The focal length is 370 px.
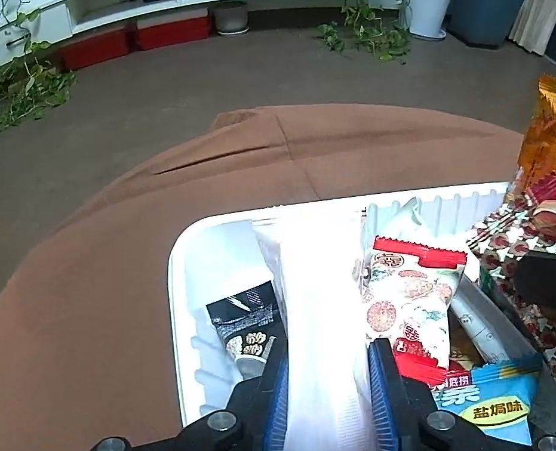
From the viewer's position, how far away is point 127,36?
152.0cm

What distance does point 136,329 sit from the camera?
186 mm

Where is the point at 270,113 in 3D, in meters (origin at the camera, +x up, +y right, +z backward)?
(0.092, -0.007, -0.294)

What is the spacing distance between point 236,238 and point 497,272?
0.124 metres

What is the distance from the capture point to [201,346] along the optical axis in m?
0.152

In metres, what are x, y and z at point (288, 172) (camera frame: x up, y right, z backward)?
(0.038, 0.007, -0.258)

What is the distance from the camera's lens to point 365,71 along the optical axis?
140.2cm

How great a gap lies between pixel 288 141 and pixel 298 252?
0.174m

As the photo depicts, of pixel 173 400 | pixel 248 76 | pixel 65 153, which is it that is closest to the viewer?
pixel 173 400

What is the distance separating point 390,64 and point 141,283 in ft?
5.164

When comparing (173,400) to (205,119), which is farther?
(205,119)

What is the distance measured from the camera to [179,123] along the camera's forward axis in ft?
3.830

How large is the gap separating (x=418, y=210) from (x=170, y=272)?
13.6 centimetres

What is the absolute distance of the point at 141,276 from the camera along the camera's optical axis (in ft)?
0.684

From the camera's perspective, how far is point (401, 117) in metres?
0.309

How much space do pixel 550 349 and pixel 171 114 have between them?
127.4 centimetres

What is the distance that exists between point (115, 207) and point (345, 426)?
217 millimetres

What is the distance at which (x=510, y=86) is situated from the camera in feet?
4.775

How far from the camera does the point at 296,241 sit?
0.391ft

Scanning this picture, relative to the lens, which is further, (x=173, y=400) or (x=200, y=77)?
(x=200, y=77)

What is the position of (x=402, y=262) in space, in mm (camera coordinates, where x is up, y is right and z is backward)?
(-16, 53, -151)

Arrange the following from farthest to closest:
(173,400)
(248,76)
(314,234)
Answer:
(248,76) → (173,400) → (314,234)

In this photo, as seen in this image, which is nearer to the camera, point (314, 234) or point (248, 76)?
point (314, 234)
